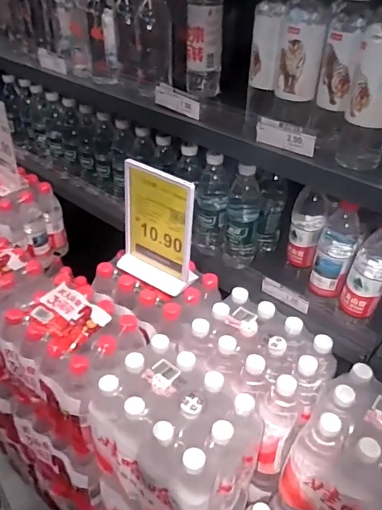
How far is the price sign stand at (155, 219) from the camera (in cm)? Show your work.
Edge pixels: (160, 170), (153, 287)
Real span ≈ 22.5 cm
Span in the image = sqrt((160 - 153)^2 + (287 - 170)^2) = 117 px
Focal length ≈ 450 px
Distance = focal length * real span / span in the image = 450 * 22.5 / 117 = 86.5 cm
